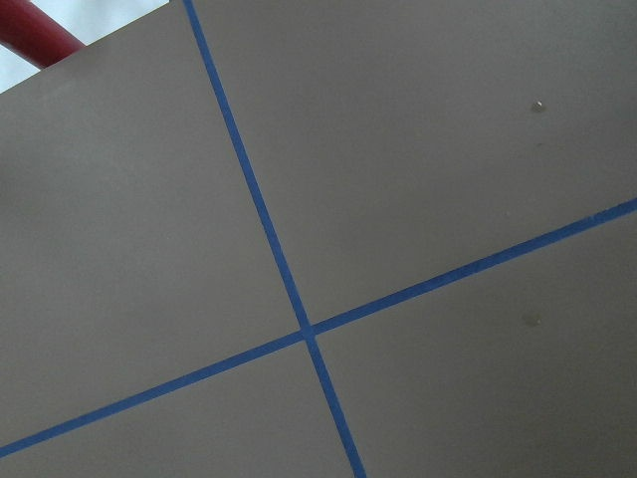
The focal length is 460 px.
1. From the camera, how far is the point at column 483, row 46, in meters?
Looks like 0.434 m.
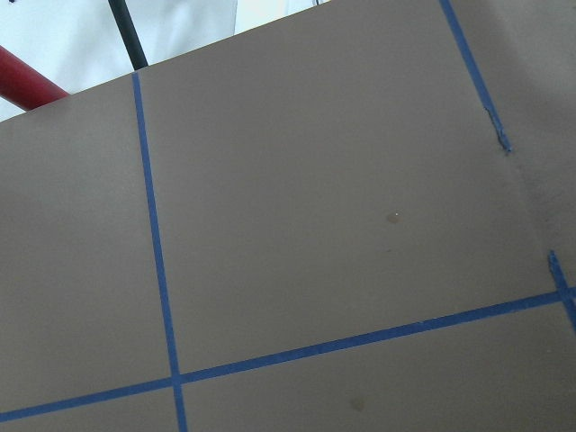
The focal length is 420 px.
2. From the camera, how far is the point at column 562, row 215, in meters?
Looks like 0.403 m.
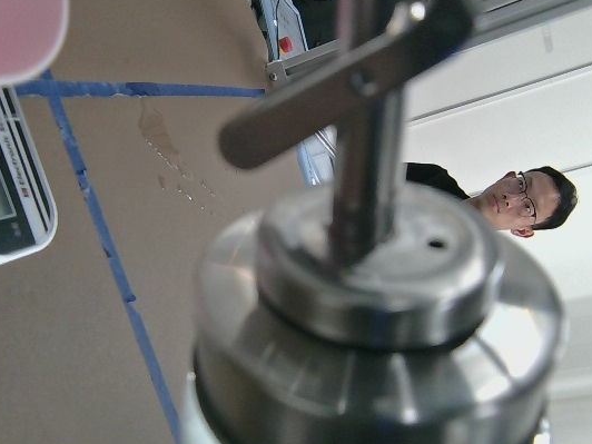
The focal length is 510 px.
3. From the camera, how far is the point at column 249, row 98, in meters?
Looks like 0.566 m.
